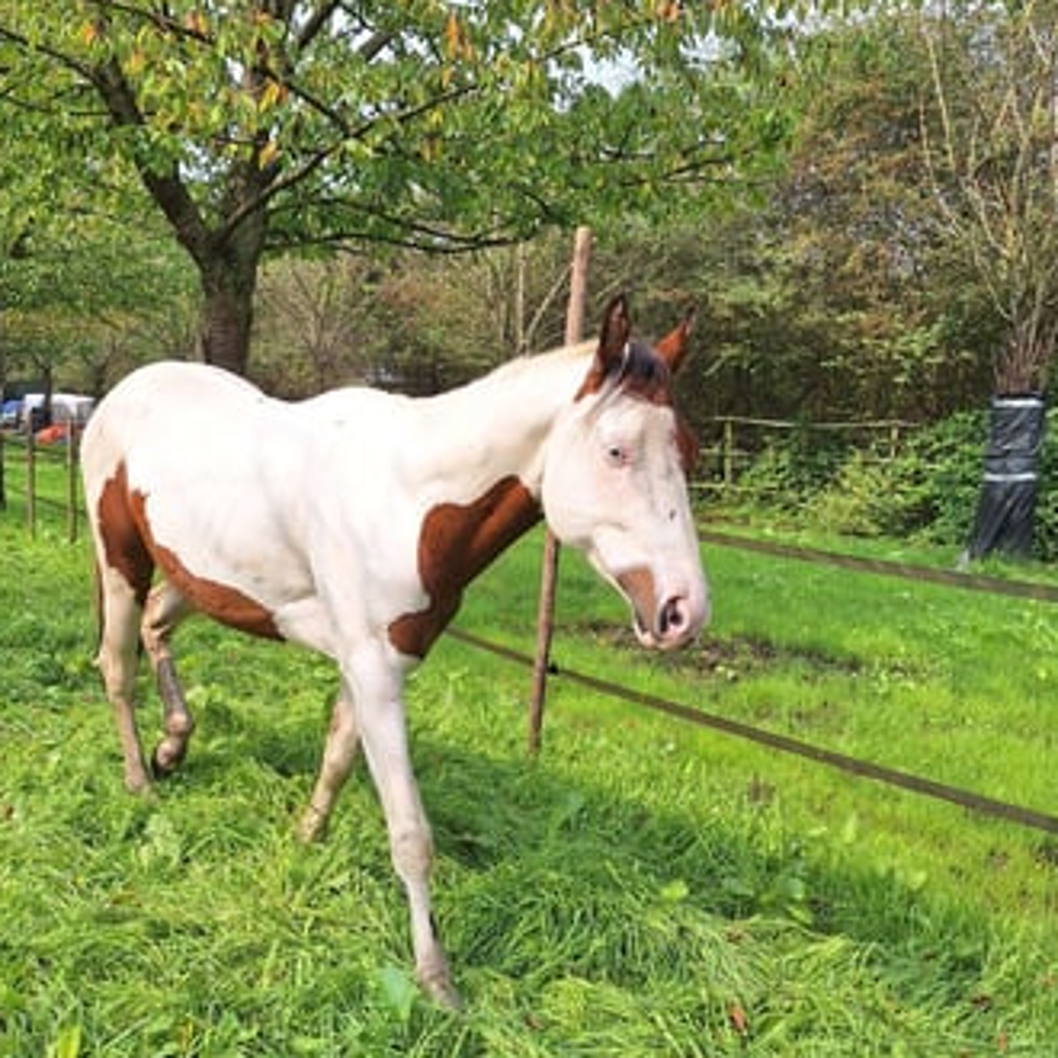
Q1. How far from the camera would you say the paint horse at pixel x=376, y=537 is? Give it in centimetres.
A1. 305.8

